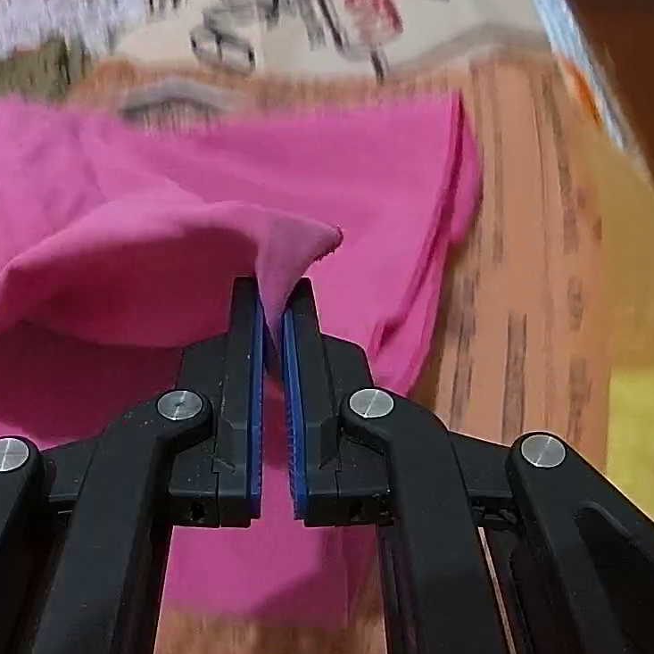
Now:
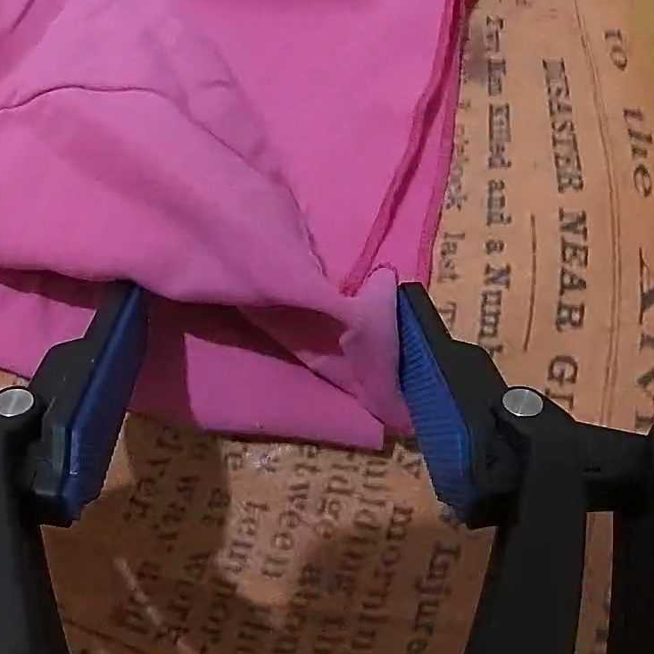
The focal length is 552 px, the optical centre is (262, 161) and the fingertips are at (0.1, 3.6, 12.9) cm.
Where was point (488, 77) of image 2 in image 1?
[458, 339]
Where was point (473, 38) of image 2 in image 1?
[450, 303]
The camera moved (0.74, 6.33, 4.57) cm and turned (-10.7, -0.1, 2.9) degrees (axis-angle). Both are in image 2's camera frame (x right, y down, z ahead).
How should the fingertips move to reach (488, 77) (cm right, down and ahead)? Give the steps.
In image 1: (458, 339)
Lens distortion: too large to triangulate
Estimated depth ≈ 19.5 cm
Right of the camera ≈ 8.6 cm
Down from the camera ≈ -3.2 cm
Offset = (right, down, depth) - fingertips = (8.6, -3.2, 19.5) - (0.1, 3.6, 12.9) = (8.5, -6.8, 6.6) cm
Would the fingertips close on that exact spot? no
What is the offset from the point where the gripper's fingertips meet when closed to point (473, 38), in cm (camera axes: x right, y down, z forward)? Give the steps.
In image 1: (450, 303)
Lens distortion: too large to triangulate
Estimated depth ≈ 21.0 cm
Right of the camera ≈ 8.6 cm
Down from the camera ≈ -5.0 cm
Offset = (right, down, depth) - fingertips = (8.6, -5.0, 21.0) - (0.1, 3.6, 12.9) = (8.5, -8.6, 8.1) cm
Would the fingertips close on that exact spot? no
